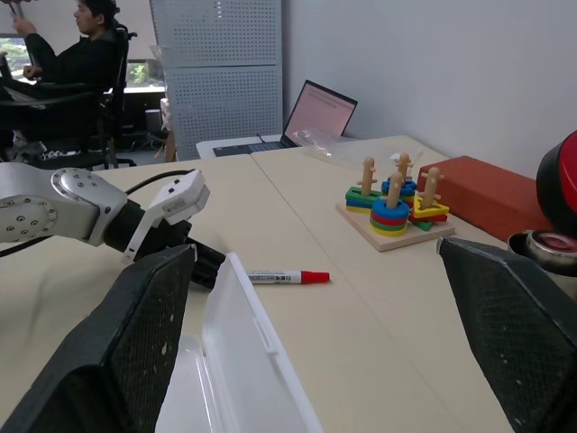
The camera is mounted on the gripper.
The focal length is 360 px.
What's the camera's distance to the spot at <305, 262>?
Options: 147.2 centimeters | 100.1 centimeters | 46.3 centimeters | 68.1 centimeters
46.3 centimeters
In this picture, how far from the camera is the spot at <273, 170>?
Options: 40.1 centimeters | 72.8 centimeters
72.8 centimeters
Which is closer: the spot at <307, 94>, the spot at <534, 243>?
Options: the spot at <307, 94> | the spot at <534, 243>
the spot at <534, 243>
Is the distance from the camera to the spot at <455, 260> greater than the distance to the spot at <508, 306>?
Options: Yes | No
Yes
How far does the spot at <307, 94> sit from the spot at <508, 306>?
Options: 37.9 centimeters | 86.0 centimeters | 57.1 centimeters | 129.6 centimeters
129.6 centimeters
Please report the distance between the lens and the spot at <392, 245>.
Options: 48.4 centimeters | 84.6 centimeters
48.4 centimeters
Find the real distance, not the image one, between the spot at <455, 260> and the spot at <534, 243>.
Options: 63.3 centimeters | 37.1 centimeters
37.1 centimeters
